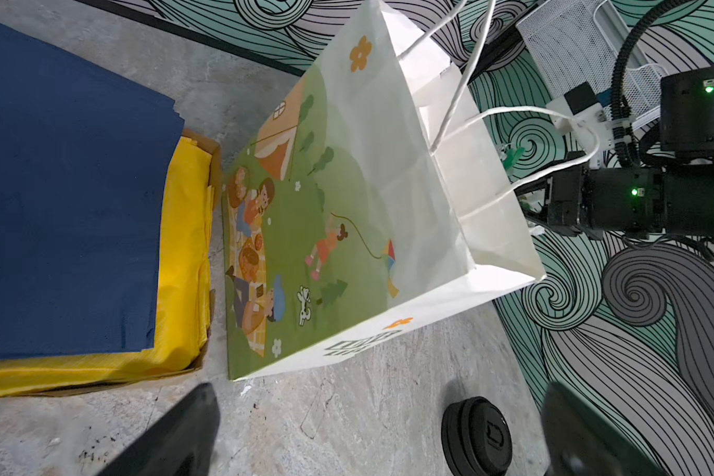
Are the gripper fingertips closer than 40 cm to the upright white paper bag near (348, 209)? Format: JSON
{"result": true}
